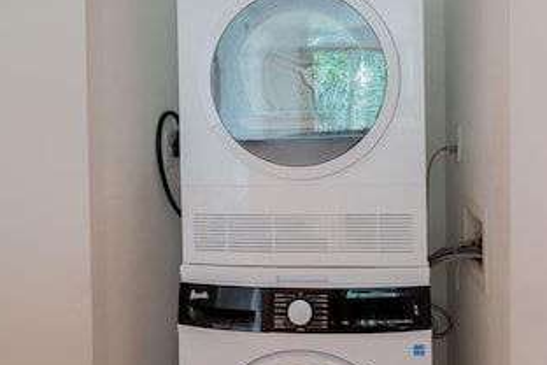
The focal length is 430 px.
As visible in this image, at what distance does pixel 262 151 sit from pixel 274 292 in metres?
0.39

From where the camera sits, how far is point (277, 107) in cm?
129

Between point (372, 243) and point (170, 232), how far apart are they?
77 centimetres

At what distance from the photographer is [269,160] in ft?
4.09

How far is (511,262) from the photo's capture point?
95 centimetres

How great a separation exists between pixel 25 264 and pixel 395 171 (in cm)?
96

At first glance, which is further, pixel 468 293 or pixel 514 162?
pixel 468 293

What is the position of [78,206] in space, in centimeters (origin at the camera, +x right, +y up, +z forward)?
(-47, -4, 115)

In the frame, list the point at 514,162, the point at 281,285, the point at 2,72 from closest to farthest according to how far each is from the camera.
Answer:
the point at 514,162 < the point at 2,72 < the point at 281,285

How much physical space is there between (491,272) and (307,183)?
54 cm

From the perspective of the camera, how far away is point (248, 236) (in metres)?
1.28

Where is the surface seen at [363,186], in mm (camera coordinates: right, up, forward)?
(260, -4, 1197)

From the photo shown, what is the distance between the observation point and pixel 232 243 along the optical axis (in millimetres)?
1290

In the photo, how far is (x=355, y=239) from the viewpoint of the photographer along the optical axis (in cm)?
122

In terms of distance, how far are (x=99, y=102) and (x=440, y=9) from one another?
1.37 meters

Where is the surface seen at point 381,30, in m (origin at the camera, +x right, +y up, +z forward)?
(0.30, 0.43, 1.12)

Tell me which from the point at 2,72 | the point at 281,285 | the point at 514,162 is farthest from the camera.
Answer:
the point at 281,285

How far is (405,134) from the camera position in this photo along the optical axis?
1.15 meters

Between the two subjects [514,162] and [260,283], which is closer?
[514,162]

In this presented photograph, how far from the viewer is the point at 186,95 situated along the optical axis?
1262 mm

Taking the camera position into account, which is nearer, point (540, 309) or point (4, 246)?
point (540, 309)

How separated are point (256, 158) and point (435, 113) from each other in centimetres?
92

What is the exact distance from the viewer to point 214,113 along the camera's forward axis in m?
1.25
